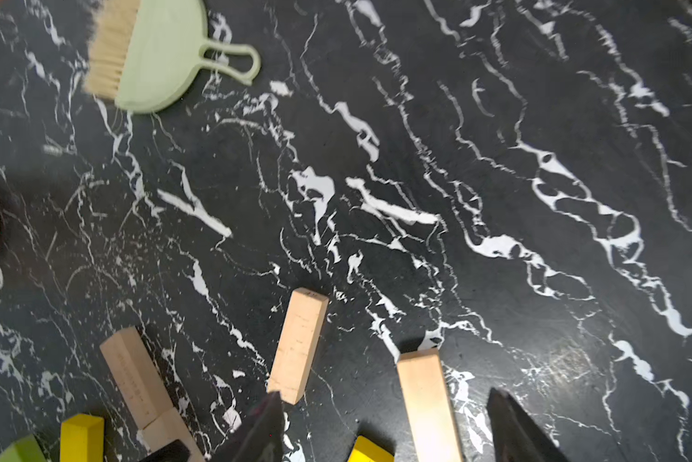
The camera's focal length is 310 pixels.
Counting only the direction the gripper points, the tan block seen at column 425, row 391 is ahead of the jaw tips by 80 millimeters.
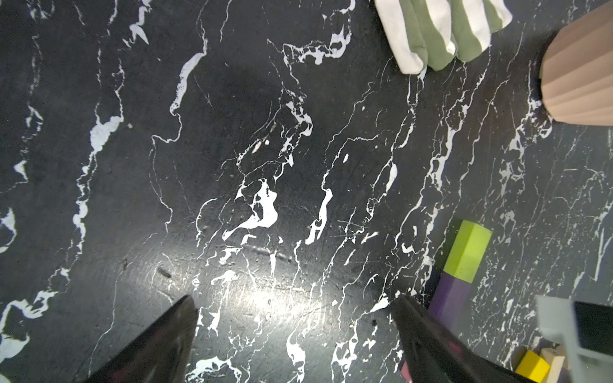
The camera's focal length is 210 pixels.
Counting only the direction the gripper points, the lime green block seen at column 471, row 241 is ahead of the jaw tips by 122 millimeters.
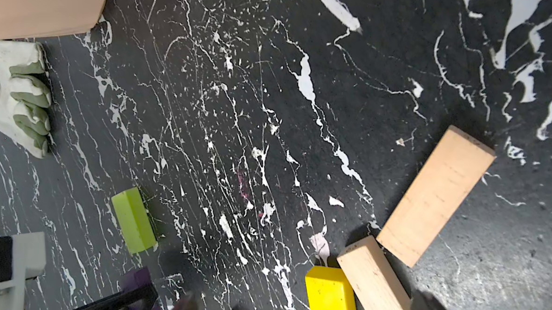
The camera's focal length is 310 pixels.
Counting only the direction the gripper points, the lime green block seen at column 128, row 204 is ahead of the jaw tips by 189 millimeters.
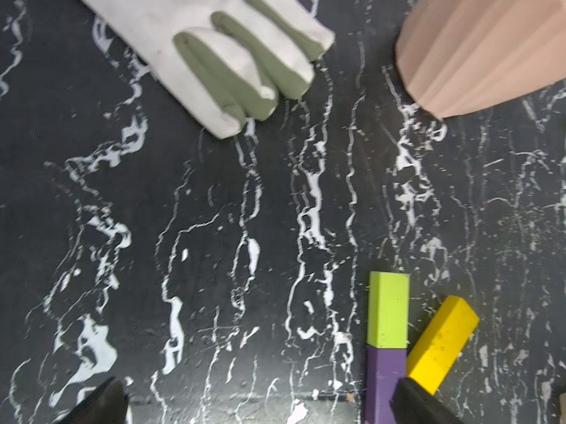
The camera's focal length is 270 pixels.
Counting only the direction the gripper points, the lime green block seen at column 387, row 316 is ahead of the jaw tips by 119 millimeters.
